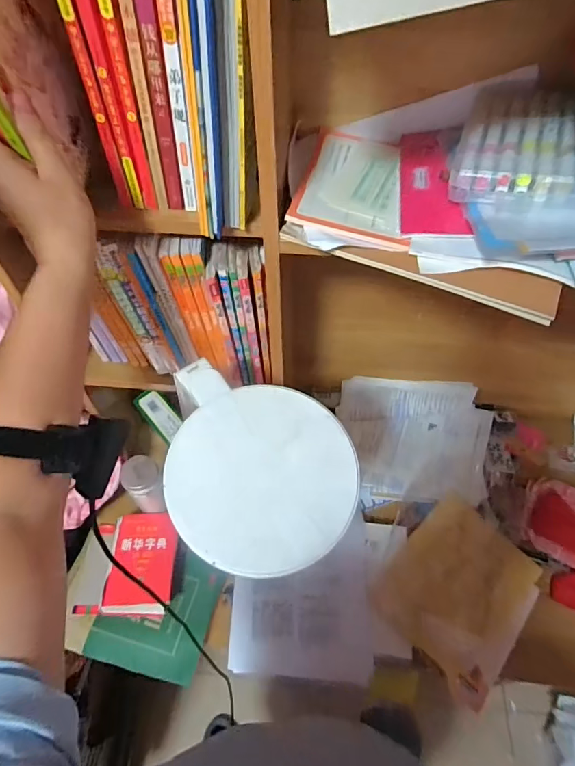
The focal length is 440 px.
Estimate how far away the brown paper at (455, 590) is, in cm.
67.7
